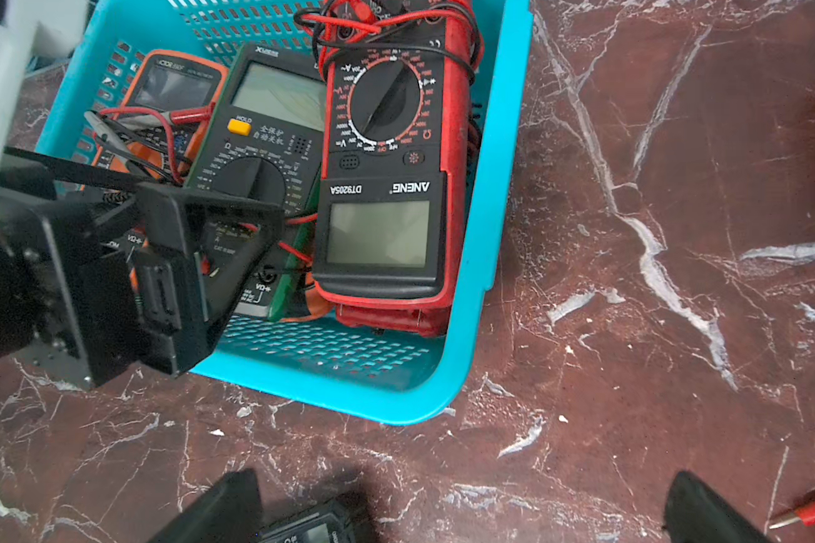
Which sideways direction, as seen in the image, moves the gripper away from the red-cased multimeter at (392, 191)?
Right

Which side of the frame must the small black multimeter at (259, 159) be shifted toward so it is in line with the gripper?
Right

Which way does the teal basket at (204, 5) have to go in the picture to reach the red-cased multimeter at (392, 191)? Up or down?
Down

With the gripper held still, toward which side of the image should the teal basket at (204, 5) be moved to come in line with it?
Right

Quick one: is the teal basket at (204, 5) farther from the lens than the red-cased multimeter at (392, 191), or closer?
Farther

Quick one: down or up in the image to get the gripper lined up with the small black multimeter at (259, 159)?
Up

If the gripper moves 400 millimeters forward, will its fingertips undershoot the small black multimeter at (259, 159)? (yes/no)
No

